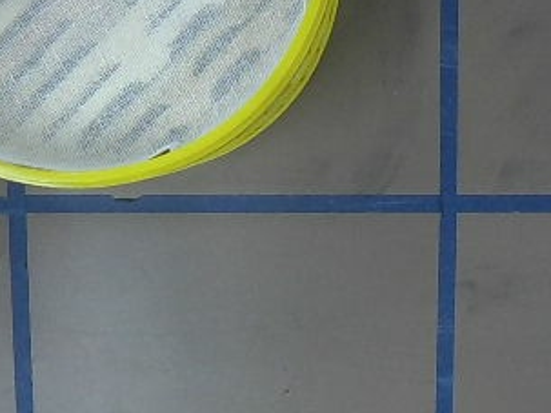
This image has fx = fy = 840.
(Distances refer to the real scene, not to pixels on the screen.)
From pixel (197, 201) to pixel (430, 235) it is 0.134 m.
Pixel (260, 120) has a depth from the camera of 0.403 m.
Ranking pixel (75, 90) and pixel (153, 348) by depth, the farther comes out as pixel (153, 348).
